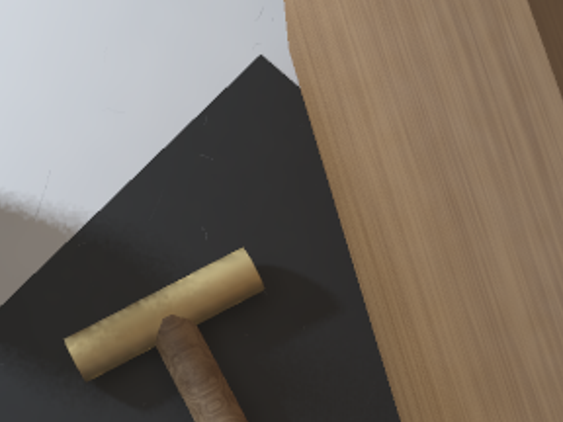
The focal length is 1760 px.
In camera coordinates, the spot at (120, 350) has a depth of 96.5 centimeters.
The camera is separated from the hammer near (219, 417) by 94.8 centimeters.
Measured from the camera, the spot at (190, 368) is 95.8 centimeters away.
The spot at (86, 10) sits 105.7 centimeters from the camera.
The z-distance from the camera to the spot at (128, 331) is 96.5 centimeters.
